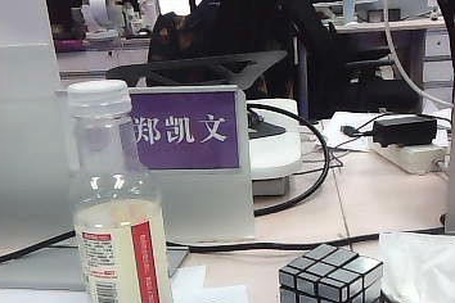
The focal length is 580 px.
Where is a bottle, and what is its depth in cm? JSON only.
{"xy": [116, 195], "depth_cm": 40.7}
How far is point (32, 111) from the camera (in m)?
0.600
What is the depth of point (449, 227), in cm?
63.7
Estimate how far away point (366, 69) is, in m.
3.557
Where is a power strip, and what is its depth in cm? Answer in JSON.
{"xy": [415, 159], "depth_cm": 82.5}
